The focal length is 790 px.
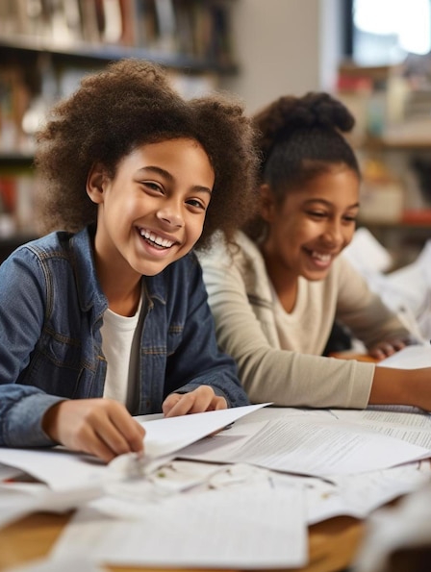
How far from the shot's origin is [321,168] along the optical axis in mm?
1427

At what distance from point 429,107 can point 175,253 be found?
3123 mm

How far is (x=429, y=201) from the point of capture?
409cm

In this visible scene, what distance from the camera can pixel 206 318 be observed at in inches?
49.0

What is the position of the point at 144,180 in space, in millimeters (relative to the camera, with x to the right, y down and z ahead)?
(-96, -144, 1084)

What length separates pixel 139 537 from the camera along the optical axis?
636 mm

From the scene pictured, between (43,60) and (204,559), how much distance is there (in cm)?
311

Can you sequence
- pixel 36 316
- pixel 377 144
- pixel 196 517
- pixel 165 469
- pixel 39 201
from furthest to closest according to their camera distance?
pixel 377 144 > pixel 39 201 > pixel 36 316 > pixel 165 469 > pixel 196 517

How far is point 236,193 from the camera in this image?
4.15 ft

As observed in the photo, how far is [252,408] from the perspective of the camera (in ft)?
3.18

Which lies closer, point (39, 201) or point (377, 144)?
point (39, 201)

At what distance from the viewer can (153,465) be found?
80 centimetres

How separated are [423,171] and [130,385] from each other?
127 inches

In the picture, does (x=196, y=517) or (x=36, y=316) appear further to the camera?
(x=36, y=316)

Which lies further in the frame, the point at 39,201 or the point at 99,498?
the point at 39,201

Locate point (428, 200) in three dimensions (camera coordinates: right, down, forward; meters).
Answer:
(1.10, -0.44, 4.08)

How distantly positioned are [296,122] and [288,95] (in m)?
0.08

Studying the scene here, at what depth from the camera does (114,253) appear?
115cm

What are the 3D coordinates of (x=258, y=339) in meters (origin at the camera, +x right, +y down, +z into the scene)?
(0.07, 0.09, 1.29)

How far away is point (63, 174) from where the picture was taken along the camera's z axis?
1.23m

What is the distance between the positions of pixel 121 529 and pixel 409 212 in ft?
11.8

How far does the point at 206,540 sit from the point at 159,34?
349 centimetres

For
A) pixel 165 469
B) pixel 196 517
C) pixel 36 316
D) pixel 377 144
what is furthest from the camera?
pixel 377 144
